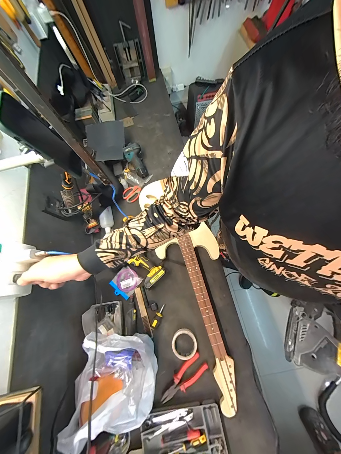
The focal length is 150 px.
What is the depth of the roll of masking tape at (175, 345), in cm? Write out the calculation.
Edge pixels: (184, 328), (184, 361)
Real size parallel to the image plane ≈ 12.6 cm
Size in the image = 361 - 328 = 33 px
Distance = focal length · real size / size in the image = 150 · 12.6 / 33 = 57.3 cm
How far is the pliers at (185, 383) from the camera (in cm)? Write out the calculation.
Edge pixels: (162, 403), (205, 362)
Real size parallel to the image plane ≈ 21.8 cm
Size in the image = √((205 - 162)² + (403 - 362)²) = 59 px
Distance = focal length · real size / size in the image = 150 · 21.8 / 59 = 55.4 cm
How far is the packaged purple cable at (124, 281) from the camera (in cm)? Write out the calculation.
Edge pixels: (135, 272), (115, 295)
Real size parallel to the image plane ≈ 13.8 cm
Size in the image = √((135 - 115)² + (295 - 272)²) = 30 px
Distance = focal length · real size / size in the image = 150 · 13.8 / 30 = 69.0 cm
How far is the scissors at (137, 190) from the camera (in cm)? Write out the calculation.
Edge pixels: (149, 175), (131, 203)
Real size parallel to the image plane ≈ 17.6 cm
Size in the image = √((149 - 131)² + (203 - 175)²) = 33 px
Distance = focal length · real size / size in the image = 150 · 17.6 / 33 = 80.0 cm
